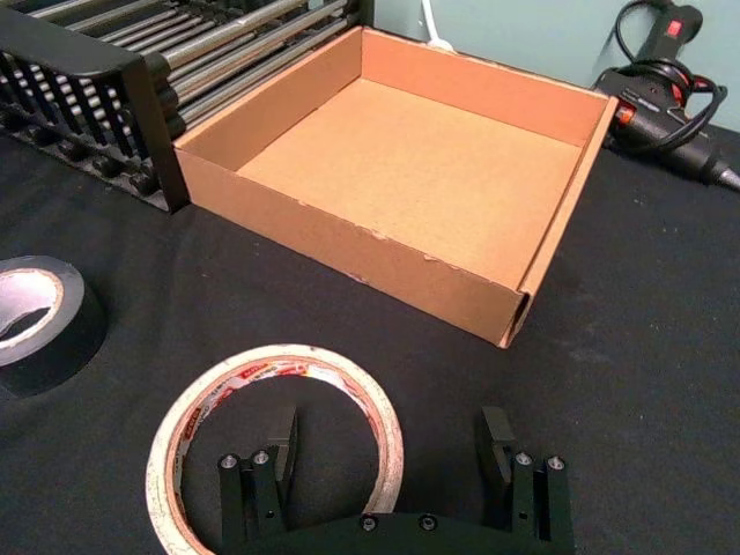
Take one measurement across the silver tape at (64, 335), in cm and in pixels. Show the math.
True span ≈ 5.7 cm
Edge pixels: (53, 258), (53, 386)
Apparent span = 386 − 258 = 128 px
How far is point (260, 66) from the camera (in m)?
0.285
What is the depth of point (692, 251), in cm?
25.9
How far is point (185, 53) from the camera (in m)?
0.231
